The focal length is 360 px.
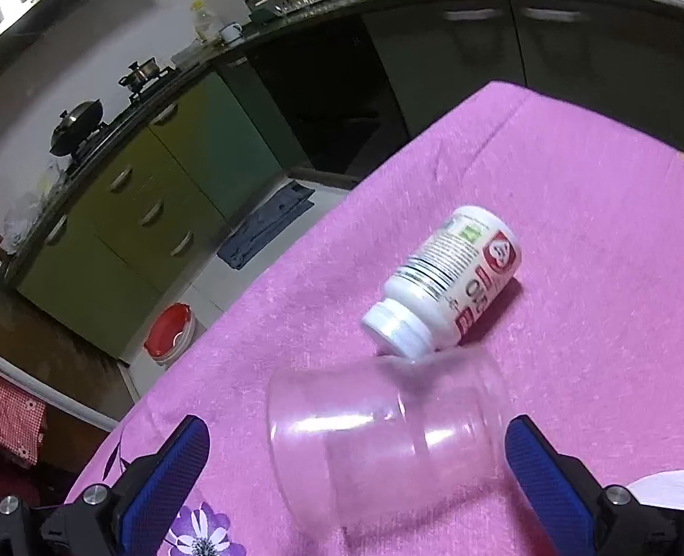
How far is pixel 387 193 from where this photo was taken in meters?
0.24

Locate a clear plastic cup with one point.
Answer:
(389,444)

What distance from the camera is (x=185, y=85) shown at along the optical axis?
50.40 inches

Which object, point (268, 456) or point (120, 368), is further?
point (120, 368)

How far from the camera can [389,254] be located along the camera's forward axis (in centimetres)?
21.9

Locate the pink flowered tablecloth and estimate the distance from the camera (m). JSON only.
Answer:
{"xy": [619, 289], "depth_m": 0.150}

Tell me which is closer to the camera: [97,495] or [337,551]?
[97,495]

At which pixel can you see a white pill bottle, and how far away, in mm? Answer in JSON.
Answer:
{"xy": [446, 282], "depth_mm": 154}

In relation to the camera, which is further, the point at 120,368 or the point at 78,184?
the point at 120,368

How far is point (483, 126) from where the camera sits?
25.2cm

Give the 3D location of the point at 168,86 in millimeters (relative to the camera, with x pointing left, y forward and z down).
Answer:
(743, 1257, -847)

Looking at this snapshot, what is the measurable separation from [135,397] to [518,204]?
1.63 metres

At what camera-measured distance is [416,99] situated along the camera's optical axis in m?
0.90

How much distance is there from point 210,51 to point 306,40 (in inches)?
36.06

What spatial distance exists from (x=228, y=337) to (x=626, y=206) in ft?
0.90

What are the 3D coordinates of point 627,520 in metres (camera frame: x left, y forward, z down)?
(-0.062, 0.044, 0.050)

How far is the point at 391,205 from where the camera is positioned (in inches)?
9.29

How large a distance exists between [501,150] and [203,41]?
2116 mm

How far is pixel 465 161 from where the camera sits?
0.24 m

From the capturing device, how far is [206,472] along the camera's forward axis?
181mm
